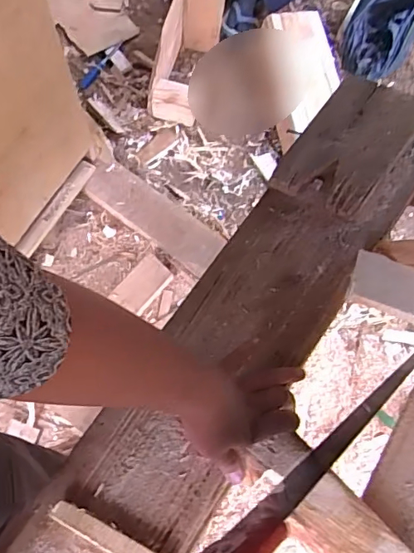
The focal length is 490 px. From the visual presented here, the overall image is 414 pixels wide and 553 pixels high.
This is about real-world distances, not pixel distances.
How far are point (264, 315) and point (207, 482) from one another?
0.652ft

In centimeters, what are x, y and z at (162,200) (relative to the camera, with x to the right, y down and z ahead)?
(-13.3, -22.0, 145.7)

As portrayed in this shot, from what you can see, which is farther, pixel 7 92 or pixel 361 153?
pixel 7 92

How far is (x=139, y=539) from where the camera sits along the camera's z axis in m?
0.464

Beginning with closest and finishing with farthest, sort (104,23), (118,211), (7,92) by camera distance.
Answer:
(7,92), (118,211), (104,23)

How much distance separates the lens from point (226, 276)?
60.5 cm

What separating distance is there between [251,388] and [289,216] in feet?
0.798

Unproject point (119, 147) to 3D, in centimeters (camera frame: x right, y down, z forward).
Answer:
(-28.1, -40.6, 158.0)

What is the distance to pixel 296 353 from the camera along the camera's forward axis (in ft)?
1.827

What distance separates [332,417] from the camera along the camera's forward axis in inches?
50.05

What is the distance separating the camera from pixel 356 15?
187.4 cm

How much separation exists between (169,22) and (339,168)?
1.250m

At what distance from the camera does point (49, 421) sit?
120.9cm

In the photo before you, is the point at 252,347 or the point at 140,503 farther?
the point at 252,347

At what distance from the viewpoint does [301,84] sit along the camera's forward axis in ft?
5.966

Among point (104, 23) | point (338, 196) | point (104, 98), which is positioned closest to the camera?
point (338, 196)

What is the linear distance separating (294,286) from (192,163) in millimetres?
1070

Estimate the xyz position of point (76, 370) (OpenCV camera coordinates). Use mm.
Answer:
(-82, 59, 299)

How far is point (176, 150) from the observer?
159.8 centimetres

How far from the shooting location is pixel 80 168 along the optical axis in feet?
4.694

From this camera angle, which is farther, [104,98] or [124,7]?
[124,7]

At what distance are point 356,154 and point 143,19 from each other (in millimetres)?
1558

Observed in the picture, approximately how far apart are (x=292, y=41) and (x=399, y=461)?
61.22 inches
